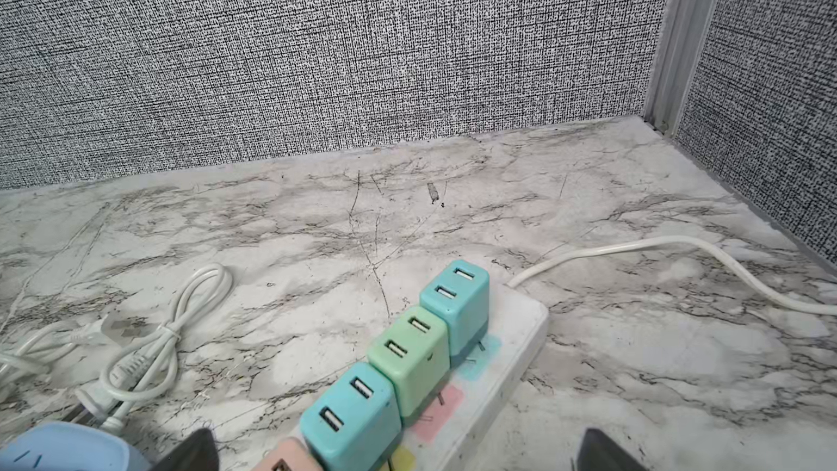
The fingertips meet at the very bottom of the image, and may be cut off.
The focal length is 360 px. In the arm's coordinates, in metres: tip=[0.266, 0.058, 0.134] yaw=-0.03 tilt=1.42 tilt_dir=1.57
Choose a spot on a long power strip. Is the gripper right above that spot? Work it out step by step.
Long power strip: pixel (504, 335)
Going straight down, the gripper lands: below the image
Error right in the image ≈ 0.050 m
Error up in the image ≈ 0.114 m
Image right, in the arm's axes = (cos(yaw), sin(yaw)) = (cos(-0.03), sin(-0.03)) = (1.000, -0.030)
Image up, in the arm's axes = (-sin(yaw), cos(yaw)) = (0.030, 1.000)
Move = error right × image right + error up × image up = 0.050 × (1.000, -0.030) + 0.114 × (0.030, 1.000) = (0.053, 0.113) m
Goal = tip + move = (0.266, 0.058) + (0.053, 0.113) = (0.319, 0.171) m
Length of the move = √(0.053² + 0.113²) = 0.125 m
Lined up (within 0.02 m)? 0.125 ≥ 0.02, so no
